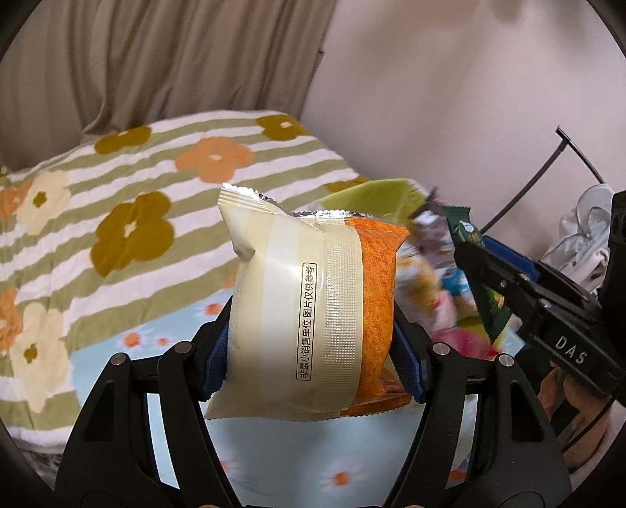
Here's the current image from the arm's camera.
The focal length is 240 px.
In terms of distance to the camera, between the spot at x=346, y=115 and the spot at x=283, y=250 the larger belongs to the spot at x=346, y=115.
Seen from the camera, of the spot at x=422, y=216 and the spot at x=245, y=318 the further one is the spot at x=422, y=216.
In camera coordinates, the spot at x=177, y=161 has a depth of 71.7 cm.
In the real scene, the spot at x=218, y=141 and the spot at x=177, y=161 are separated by 19.8 cm, point to point.
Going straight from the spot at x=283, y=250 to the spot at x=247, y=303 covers 2.4 cm.
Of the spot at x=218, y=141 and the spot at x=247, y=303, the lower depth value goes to the spot at x=247, y=303.
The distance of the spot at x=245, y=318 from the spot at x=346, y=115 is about 121.4 cm.
